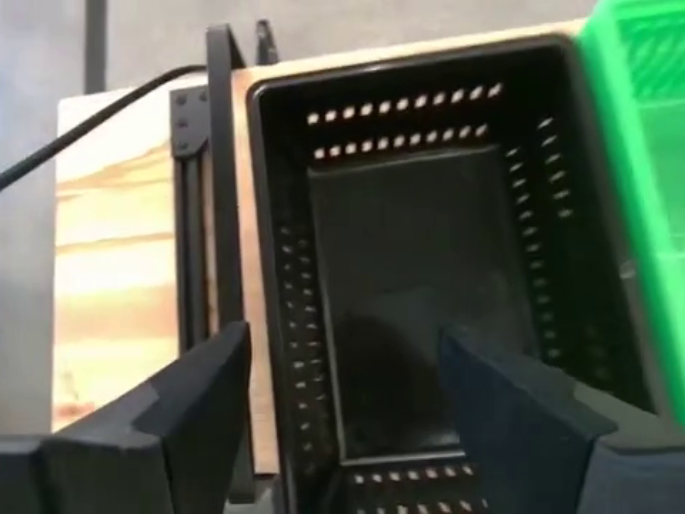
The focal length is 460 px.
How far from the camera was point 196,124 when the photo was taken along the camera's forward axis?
1.295 feet

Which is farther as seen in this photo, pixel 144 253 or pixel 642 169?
pixel 144 253

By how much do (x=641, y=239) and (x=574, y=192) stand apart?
35 millimetres

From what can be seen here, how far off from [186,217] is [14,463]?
37.3cm

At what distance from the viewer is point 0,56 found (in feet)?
5.00

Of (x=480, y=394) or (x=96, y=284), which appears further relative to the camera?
(x=96, y=284)

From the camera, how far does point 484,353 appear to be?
8.8 cm

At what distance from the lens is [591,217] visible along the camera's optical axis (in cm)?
18.5

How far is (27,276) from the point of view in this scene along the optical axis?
1317 millimetres

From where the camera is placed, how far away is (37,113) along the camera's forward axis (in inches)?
57.68

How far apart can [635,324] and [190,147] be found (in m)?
0.34

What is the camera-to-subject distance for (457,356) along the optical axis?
9.6 centimetres

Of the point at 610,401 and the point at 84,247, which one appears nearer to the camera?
the point at 610,401

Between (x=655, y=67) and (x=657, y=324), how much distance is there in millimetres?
121

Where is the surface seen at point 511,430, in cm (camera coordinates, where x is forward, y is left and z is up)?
(7.8, -2.8, -2.8)

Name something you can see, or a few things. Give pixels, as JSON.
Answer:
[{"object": "black basket", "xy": [415, 271]}]

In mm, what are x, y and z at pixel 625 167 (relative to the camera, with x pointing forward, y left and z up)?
(171, -99, 31)

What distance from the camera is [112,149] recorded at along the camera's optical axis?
1.330 ft
